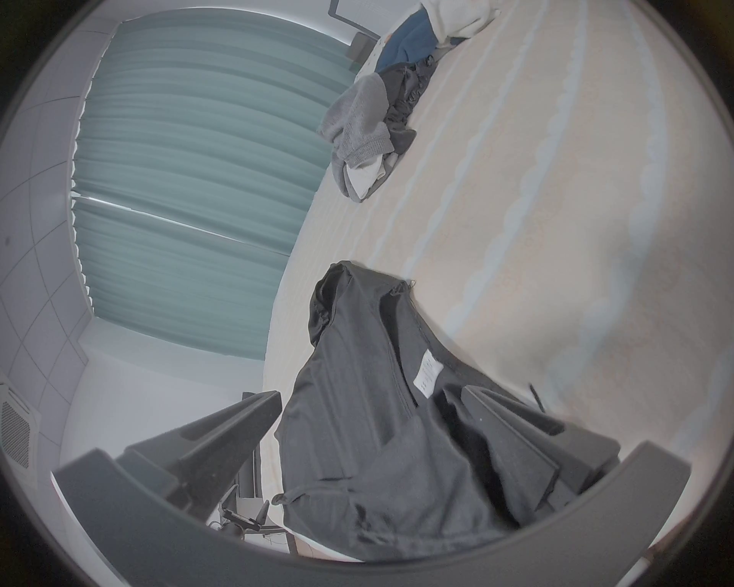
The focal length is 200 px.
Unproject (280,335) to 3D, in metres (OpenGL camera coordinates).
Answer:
(-0.385, -0.184, -0.829)

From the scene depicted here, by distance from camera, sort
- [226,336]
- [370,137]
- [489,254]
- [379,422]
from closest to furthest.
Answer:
[489,254] → [379,422] → [370,137] → [226,336]

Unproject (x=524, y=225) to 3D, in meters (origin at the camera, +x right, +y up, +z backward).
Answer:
(0.104, 0.045, -0.105)

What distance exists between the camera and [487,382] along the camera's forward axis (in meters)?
0.10

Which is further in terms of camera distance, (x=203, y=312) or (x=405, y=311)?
(x=203, y=312)

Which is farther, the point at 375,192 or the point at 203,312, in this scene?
the point at 203,312

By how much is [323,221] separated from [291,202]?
3.381 feet

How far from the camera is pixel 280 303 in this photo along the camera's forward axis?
1092mm

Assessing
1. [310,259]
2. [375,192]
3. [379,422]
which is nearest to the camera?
[379,422]

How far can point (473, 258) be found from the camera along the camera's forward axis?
13.8 centimetres

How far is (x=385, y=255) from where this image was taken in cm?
24.4

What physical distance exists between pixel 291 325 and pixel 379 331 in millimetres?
530

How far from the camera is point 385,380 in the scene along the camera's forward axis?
173mm

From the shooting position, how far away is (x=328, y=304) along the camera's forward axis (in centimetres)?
33.8

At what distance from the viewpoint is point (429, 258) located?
17.8 centimetres

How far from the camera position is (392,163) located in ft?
0.93

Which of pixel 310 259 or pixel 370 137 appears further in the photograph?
pixel 310 259

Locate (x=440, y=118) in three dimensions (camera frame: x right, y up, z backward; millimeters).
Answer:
(101, 239, -205)

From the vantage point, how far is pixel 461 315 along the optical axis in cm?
13.6

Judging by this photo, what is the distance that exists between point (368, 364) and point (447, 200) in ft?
0.60

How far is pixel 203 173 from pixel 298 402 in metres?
1.69

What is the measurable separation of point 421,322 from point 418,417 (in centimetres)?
7.4

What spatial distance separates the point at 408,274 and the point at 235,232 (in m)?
1.74
